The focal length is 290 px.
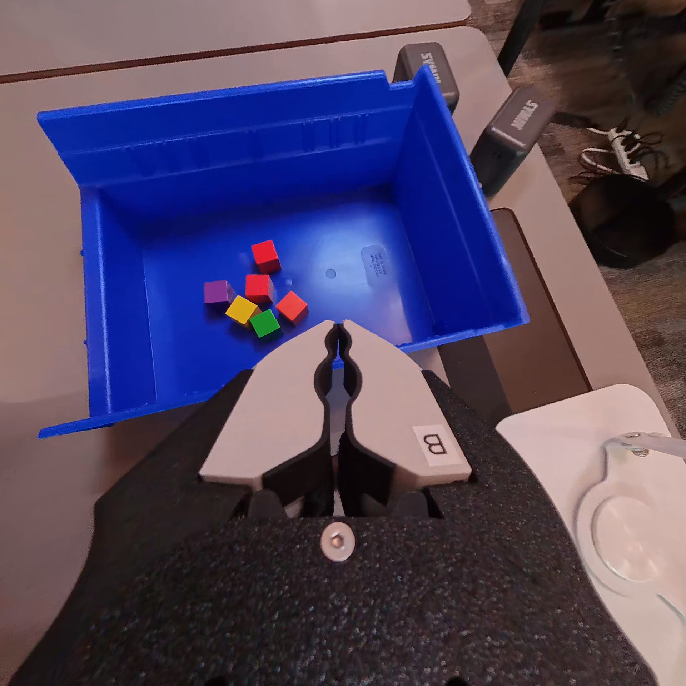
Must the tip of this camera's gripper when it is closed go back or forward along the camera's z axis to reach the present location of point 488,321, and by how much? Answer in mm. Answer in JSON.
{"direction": "forward", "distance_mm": 61}

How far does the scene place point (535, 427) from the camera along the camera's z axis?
0.849 feet

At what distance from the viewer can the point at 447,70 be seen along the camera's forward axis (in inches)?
10.89

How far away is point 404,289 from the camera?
11.25 inches

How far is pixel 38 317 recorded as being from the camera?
26.0cm

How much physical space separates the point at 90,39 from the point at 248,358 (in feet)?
1.409

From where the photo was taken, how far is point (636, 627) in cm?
22.5

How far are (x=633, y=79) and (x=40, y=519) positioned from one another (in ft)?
7.935

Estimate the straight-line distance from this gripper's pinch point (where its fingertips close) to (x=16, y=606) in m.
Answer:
0.318

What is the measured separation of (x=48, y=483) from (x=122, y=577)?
0.279 meters

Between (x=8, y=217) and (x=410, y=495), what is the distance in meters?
0.431

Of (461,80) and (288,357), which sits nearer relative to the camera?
(288,357)

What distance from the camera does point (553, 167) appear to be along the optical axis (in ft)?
4.019

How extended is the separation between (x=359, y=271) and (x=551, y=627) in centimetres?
27.1

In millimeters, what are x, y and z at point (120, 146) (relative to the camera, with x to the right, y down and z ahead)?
(-168, -149, 217)

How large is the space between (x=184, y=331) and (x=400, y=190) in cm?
25.1

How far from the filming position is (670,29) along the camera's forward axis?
54.68 inches

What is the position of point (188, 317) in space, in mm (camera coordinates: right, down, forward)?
(-144, -23, 267)

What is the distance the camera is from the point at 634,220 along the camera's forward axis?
3.588 feet

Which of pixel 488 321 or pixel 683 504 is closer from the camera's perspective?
pixel 488 321

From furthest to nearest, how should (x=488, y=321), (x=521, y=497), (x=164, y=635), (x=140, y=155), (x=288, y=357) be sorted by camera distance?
(x=140, y=155) > (x=488, y=321) > (x=288, y=357) > (x=521, y=497) > (x=164, y=635)

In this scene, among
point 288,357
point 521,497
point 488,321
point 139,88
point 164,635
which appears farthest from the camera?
point 139,88

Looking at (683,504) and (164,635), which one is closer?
(164,635)

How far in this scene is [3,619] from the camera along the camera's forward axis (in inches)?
8.20

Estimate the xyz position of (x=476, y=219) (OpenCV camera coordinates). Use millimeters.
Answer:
(92, -85, 198)

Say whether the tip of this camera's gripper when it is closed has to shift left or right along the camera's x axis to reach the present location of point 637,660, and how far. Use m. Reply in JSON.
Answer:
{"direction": "right", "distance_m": 0.044}

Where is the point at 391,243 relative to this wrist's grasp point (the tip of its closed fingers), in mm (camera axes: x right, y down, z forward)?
(51, -94, 152)
